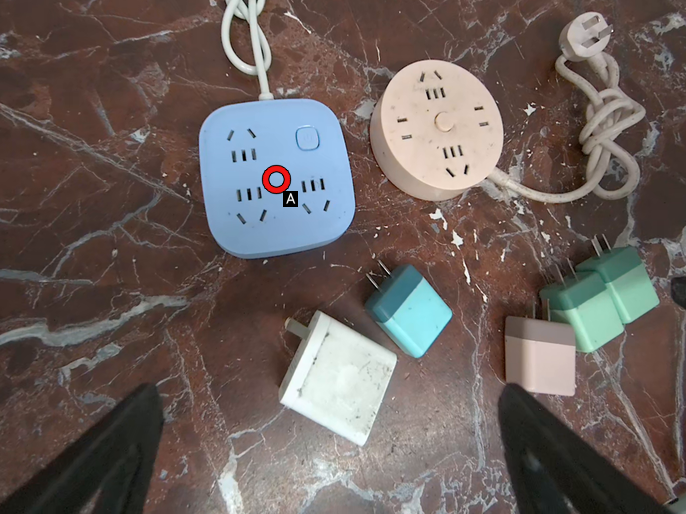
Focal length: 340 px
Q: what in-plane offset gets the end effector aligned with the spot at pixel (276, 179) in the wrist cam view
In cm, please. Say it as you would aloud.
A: Left: three centimetres; up: one centimetre.
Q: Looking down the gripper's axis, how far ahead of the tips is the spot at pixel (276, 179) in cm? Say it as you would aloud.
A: Fifteen centimetres.
